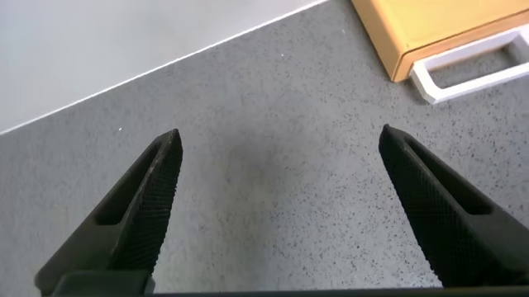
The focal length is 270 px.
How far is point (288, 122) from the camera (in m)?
0.439
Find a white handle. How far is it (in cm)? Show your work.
Position in the image: (515, 36)
Opposite edges: (467, 44), (481, 89)
Size in the image = √((481 − 467)² + (89 − 44)²) = 47 px
Physical size ≈ 6.3 cm
Distance from the camera = focal length × physical size ÷ size in the image = 270 × 6.3 ÷ 47 = 36.2 cm
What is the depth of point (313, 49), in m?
0.471
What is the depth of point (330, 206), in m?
0.381
